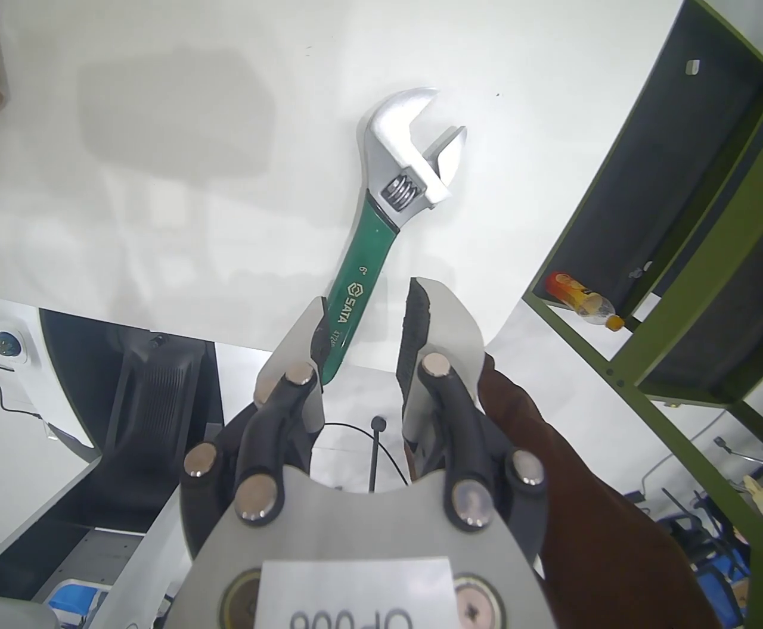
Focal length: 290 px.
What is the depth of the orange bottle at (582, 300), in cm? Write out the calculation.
Actual size ≈ 20.1 cm
Endpoints: (547, 278), (622, 326)
Apparent size = √((622 - 547)² + (326 - 278)²) = 89 px
Distance from the camera = focal length · actual size / apparent size = 290 · 20.1 / 89 = 65.5 cm
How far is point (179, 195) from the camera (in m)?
0.119
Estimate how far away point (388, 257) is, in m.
0.137
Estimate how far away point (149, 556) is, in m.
0.396
